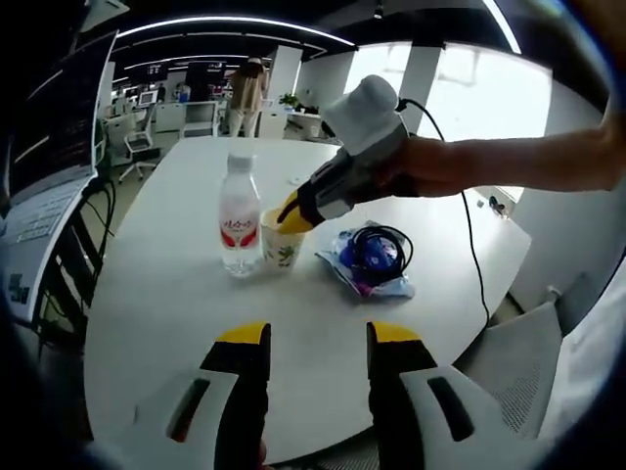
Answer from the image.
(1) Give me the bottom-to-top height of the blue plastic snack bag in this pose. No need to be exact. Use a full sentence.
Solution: As it sits, the blue plastic snack bag is 5 cm tall.
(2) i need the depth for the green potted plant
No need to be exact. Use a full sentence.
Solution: From where the picture was taken, the green potted plant is about 309 cm away.
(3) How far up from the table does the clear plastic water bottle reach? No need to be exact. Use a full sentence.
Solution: The clear plastic water bottle rises 17 cm from the table.
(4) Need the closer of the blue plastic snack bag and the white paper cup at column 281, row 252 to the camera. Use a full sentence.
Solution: Looking at the blue plastic snack bag and the white paper cup at column 281, row 252, the camera sits closer to the white paper cup.
